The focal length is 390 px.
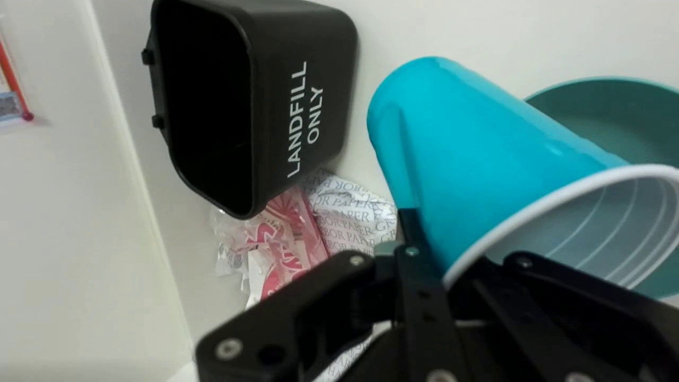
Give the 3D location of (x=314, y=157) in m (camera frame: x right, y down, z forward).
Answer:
(-0.030, -0.038, 0.412)

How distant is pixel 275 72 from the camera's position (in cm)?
30.9

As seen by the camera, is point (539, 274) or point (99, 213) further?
point (99, 213)

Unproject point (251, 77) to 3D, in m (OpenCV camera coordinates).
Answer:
(-0.069, -0.088, 0.296)

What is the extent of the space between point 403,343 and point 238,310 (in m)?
0.72

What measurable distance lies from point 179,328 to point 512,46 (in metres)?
0.64

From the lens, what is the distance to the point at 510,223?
10.5cm

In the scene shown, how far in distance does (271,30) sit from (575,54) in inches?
9.28

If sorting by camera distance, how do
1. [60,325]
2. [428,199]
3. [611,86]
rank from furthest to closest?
[60,325] → [611,86] → [428,199]

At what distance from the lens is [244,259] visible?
0.62 metres

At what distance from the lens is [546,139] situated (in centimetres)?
12.3

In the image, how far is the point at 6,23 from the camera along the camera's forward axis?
1.233 ft

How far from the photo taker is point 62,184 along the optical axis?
455 millimetres

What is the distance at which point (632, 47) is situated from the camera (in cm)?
27.9

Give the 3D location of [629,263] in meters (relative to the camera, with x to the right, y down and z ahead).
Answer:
(0.116, 0.029, 0.158)

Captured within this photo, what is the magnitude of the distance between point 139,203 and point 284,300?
20.15 inches

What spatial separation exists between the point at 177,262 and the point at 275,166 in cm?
34.2

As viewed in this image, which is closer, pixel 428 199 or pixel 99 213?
pixel 428 199

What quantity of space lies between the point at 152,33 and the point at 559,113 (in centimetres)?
34.5

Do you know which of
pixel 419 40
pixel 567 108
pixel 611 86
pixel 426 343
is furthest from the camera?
pixel 419 40

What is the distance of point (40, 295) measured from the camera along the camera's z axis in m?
0.47

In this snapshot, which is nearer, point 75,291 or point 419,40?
point 419,40

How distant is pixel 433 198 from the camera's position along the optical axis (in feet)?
0.45
